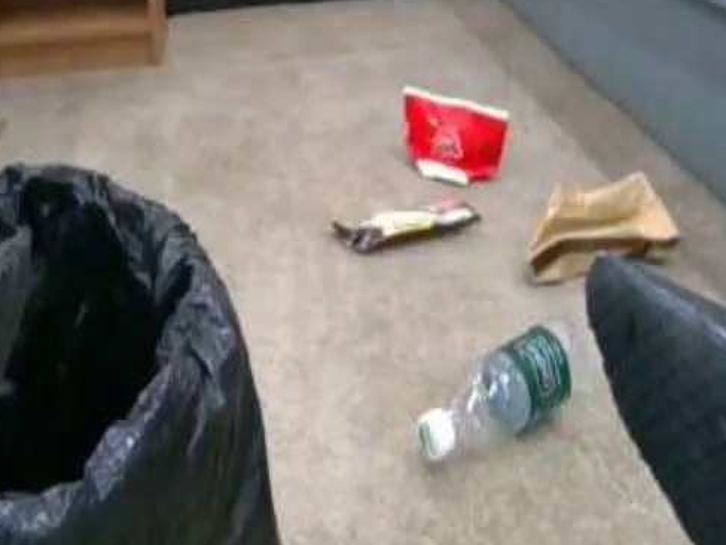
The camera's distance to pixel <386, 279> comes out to 90.1 cm.
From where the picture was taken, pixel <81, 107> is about 130.3 cm away.
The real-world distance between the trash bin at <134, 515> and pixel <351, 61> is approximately 131.8 cm.
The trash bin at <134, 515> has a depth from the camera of 24.1 cm.
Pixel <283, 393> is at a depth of 74.0 cm.
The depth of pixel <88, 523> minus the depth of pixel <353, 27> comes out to -145.3 cm.
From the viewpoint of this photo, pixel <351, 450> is 68.4 cm away.
